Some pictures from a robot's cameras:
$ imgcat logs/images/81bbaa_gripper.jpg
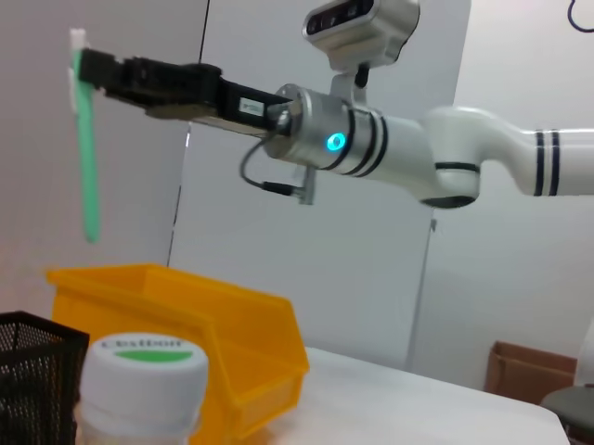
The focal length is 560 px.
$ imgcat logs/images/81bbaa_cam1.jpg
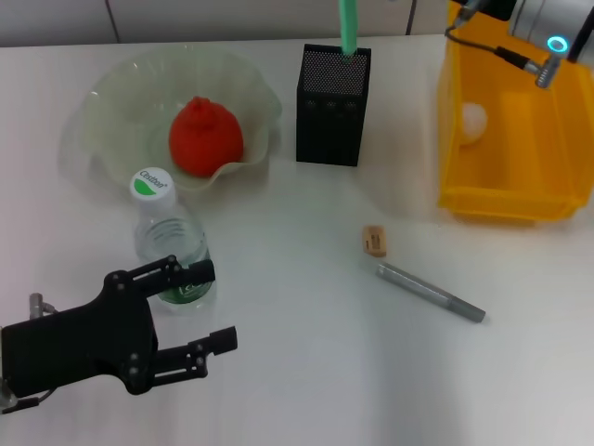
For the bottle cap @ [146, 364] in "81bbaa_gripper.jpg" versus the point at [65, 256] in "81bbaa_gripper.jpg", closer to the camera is the bottle cap @ [146, 364] in "81bbaa_gripper.jpg".
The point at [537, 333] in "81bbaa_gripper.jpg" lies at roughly 2.51 m from the camera.
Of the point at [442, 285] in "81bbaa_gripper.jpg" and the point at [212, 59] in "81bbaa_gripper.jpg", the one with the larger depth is the point at [442, 285] in "81bbaa_gripper.jpg".
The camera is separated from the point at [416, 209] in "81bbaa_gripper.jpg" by 0.86 m.
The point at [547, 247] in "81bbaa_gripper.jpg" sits 2.49 m from the camera.
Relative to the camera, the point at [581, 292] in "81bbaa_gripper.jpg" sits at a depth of 2.47 m.
